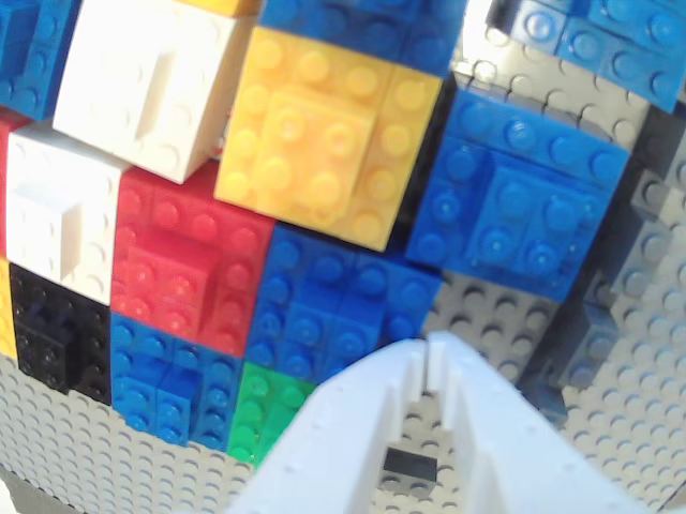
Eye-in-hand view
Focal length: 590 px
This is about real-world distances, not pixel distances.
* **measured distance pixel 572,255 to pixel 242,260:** 6 centimetres
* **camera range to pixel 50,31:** 9 centimetres
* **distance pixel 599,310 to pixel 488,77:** 5 centimetres
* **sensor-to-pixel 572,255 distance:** 10 centimetres
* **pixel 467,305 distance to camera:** 13 centimetres
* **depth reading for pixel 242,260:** 10 centimetres
